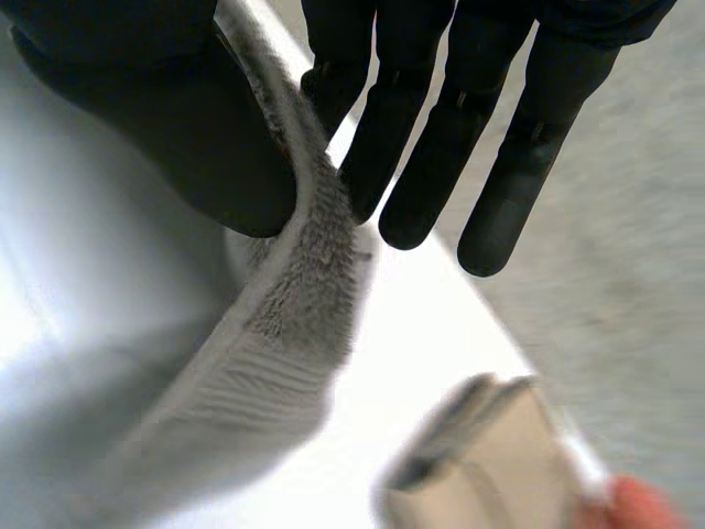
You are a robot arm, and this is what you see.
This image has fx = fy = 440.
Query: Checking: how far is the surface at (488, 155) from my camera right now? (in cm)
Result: 60.0 cm
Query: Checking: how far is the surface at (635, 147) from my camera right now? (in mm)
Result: 501 mm
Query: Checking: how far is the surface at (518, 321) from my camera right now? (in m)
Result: 0.613 m
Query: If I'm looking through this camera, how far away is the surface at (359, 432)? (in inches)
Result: 12.7 in
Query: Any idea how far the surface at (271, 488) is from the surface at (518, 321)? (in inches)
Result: 18.2 in
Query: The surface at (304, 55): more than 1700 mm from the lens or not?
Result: nope
